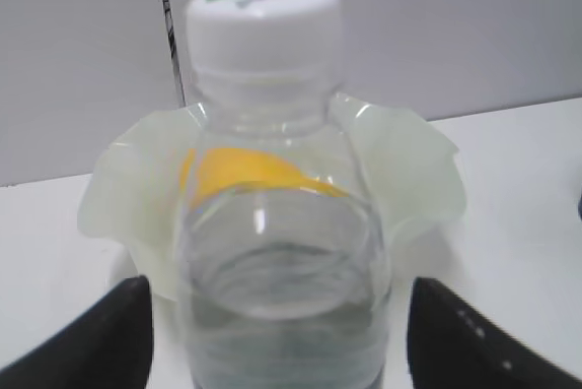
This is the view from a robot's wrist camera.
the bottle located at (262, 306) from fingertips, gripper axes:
Left: 4 millimeters, up: 10 millimeters, back: 5 millimeters
